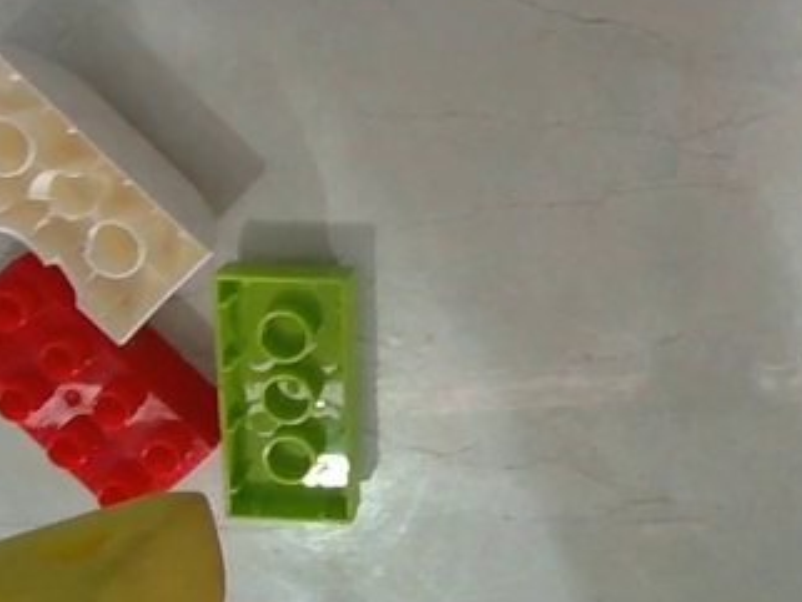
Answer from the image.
If the photo were rotated 180 degrees, which side of the red lego at <121, 418> would the green lego at <288, 318> be on, left or right? -> Left
If the gripper and the green lego at <288, 318> were listed in the camera's left-to-right order, would the green lego at <288, 318> come first? -> Yes
After spinning the image a full circle, would the red lego at <121, 418> lie right or left of centre? -> Left
